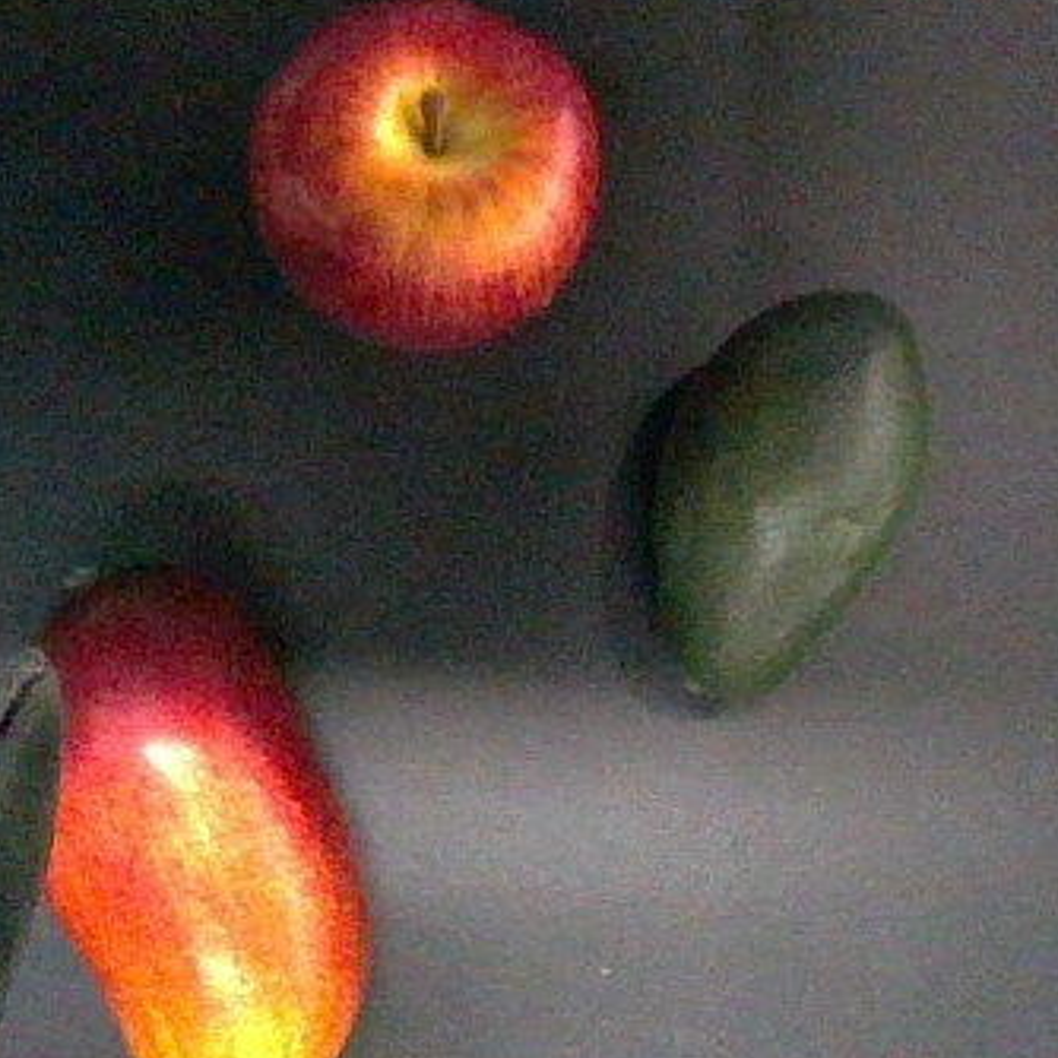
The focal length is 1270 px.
<question>How wide must the gripper open to fit around the apple (inches)?</question>
<answer>3.2</answer>
